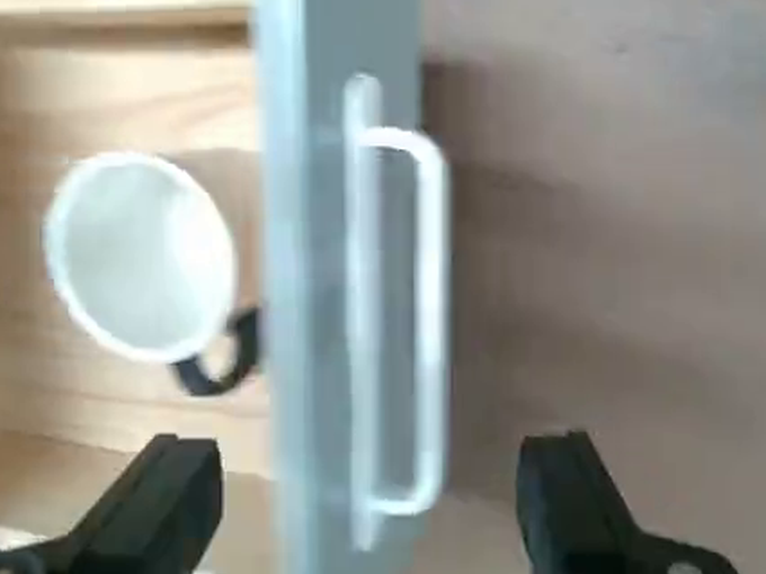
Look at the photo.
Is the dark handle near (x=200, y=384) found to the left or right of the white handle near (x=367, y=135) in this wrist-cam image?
left
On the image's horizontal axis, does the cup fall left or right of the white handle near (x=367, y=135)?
left
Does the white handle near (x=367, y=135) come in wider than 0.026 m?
yes
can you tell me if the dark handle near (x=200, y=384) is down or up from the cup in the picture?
down
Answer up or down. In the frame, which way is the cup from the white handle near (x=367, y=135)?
down
